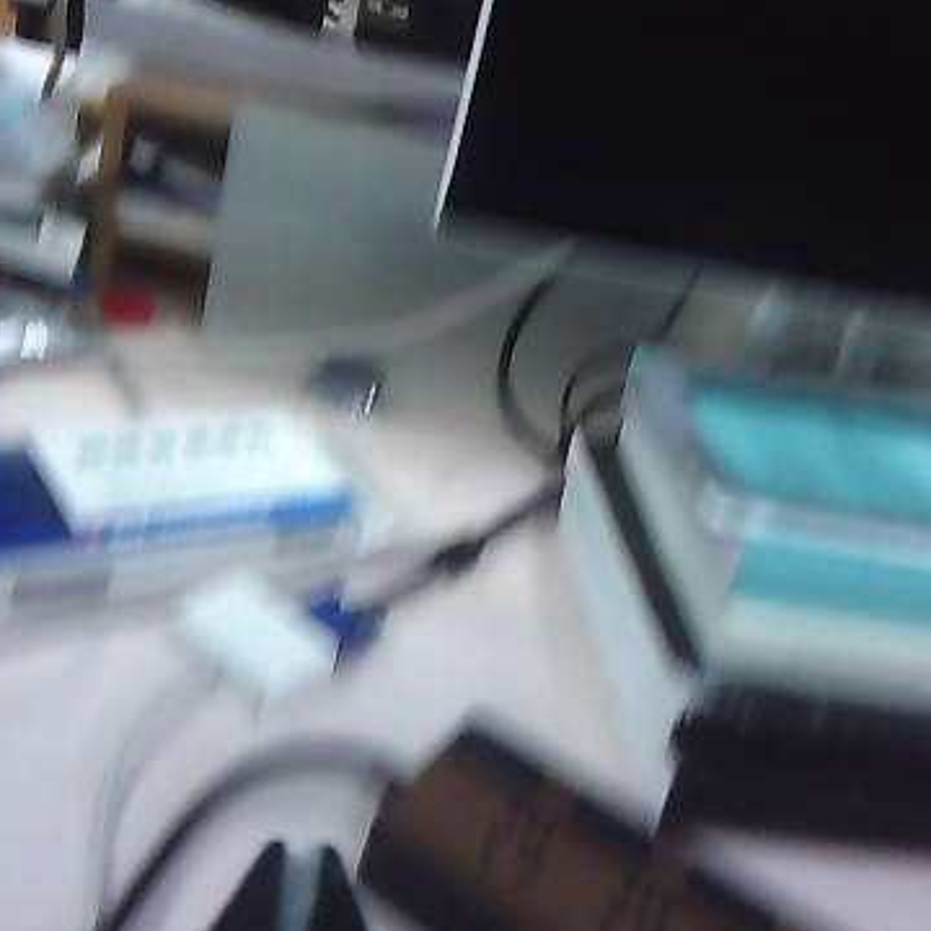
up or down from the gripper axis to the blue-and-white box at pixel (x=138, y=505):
down
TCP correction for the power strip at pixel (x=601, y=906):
7 cm right, then 24 cm down
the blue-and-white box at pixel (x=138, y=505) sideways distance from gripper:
12 cm left
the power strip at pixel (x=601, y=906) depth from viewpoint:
37 cm
